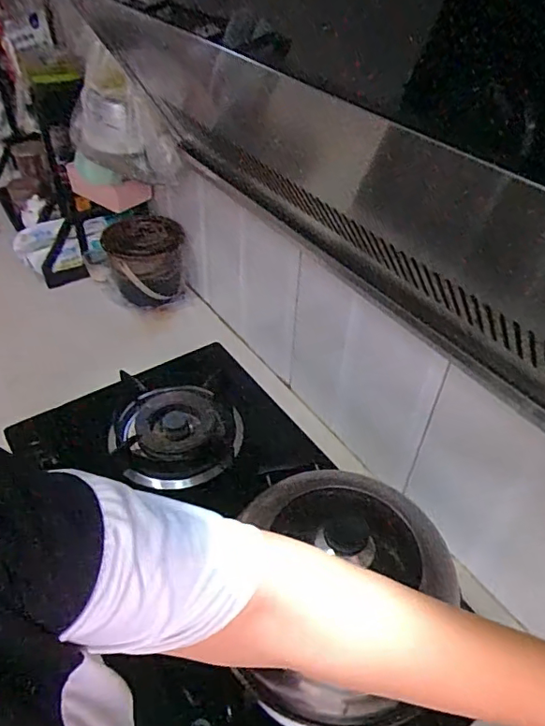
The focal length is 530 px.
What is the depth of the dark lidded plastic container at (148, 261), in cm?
113.6
